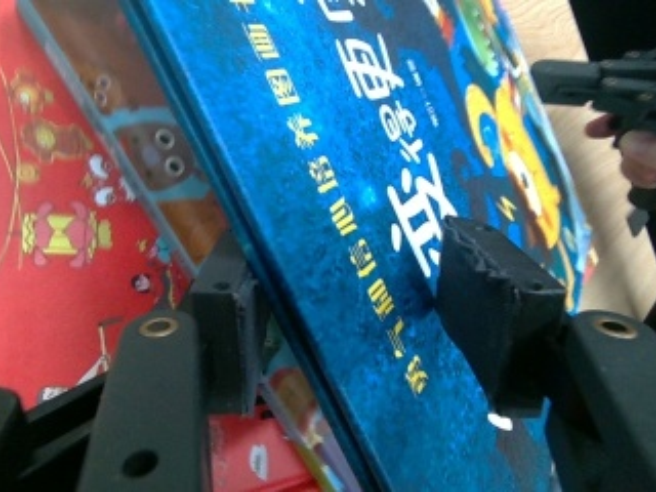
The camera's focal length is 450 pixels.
Point (60, 425) sits 65 mm from the camera.
As for point (27, 271) and point (355, 367), the farther away is point (27, 271).
Point (203, 144) lies at roughly 80 mm from the camera.
From where the picture was taken, point (562, 361) is about 73 mm away.
Of point (249, 238) and point (160, 427), the camera is closer to point (160, 427).
Point (355, 367) and point (203, 144) are 52 mm apart.
The estimated distance from point (562, 361) to point (160, 427) is 62 mm.
